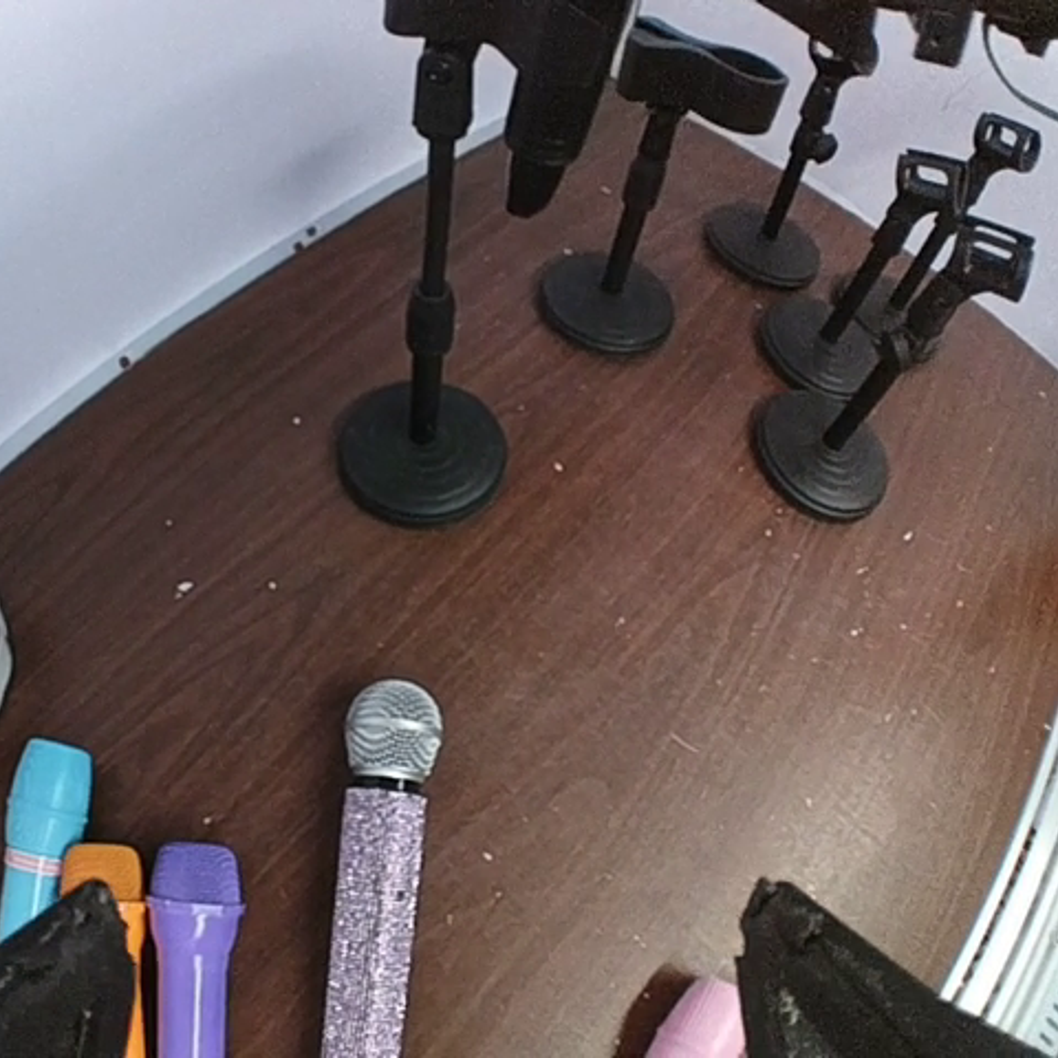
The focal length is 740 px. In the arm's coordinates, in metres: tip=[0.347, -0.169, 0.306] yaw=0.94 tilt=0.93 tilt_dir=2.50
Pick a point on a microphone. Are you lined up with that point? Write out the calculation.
Microphone: at (393, 721)
Spot straight below the gripper: (422, 931)
Gap right in the picture ≈ -0.016 m
Gap up in the picture ≈ 0.101 m
Picture right, in the arm's axes = (cos(yaw), sin(yaw)) = (cos(0.94), sin(0.94)) = (0.590, 0.808)
Picture up, in the arm's axes = (-sin(yaw), cos(yaw)) = (-0.808, 0.590)
Move = gap right × picture right + gap up × picture up = -0.016 × (0.590, 0.808) + 0.101 × (-0.808, 0.590) = (-0.091, 0.047) m
New position = tip + move = (0.347, -0.169) + (-0.091, 0.047) = (0.256, -0.122) m
Length of the move = √((-0.091)² + 0.047²) = 0.102 m
Lined up (within 0.02 m)? 0.102 ≥ 0.02, so no
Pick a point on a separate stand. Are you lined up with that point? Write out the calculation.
Separate stand: at (422, 446)
Spot straight below the gripper: (422, 931)
Gap right in the picture ≈ -0.005 m
Gap up in the picture ≈ 0.286 m
Picture right, in the arm's axes = (cos(yaw), sin(yaw)) = (cos(0.94), sin(0.94)) = (0.590, 0.808)
Picture up, in the arm's axes = (-sin(yaw), cos(yaw)) = (-0.808, 0.590)
Move = gap right × picture right + gap up × picture up = -0.005 × (0.590, 0.808) + 0.286 × (-0.808, 0.590) = (-0.234, 0.165) m
New position = tip + move = (0.347, -0.169) + (-0.234, 0.165) = (0.113, -0.004) m
Length of the move = √((-0.234)² + 0.165²) = 0.286 m
Lined up (within 0.02 m)? 0.286 ≥ 0.02, so no
